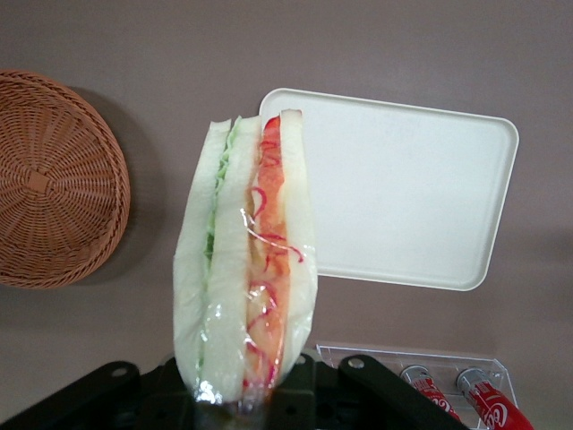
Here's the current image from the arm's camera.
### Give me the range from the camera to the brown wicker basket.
504 millimetres.

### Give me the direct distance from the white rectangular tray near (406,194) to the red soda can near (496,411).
341 millimetres.

